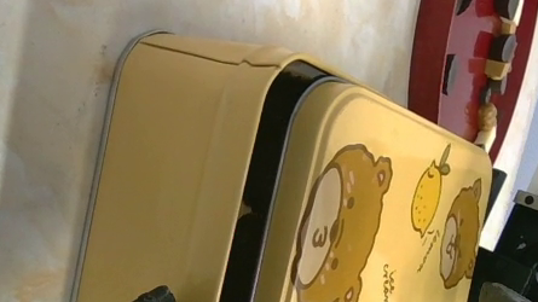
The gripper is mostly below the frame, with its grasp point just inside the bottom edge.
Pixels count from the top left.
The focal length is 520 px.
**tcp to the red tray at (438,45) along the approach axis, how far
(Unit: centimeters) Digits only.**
24.3

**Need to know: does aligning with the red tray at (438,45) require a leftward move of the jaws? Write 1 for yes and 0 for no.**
0

